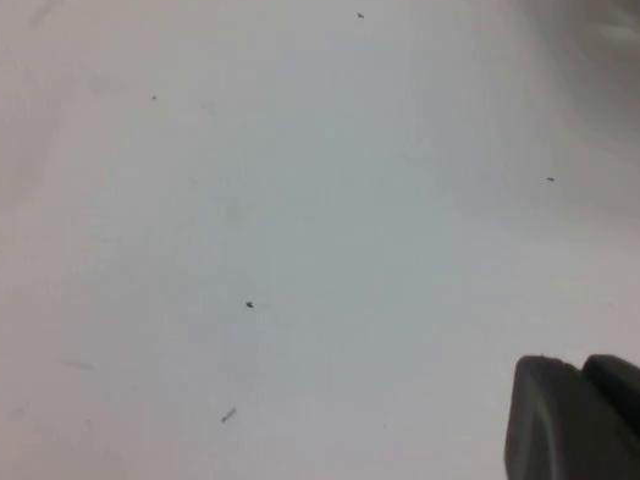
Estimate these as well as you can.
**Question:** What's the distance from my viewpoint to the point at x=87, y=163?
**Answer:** 0.340 meters

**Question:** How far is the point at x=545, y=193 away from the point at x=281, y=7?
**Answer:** 0.219 meters

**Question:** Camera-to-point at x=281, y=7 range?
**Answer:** 0.477 meters

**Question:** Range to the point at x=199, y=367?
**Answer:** 0.260 meters

